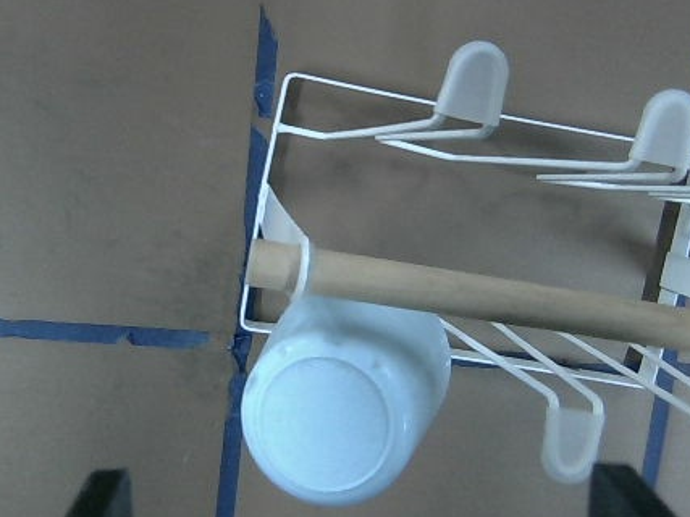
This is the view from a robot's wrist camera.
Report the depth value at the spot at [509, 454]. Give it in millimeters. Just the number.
427
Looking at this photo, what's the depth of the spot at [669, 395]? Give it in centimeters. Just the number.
43.2
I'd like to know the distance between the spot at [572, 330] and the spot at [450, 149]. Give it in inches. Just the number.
7.1
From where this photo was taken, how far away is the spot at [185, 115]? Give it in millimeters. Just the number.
365
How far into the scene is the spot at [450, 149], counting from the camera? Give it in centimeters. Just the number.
38.7
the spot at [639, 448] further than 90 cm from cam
No.
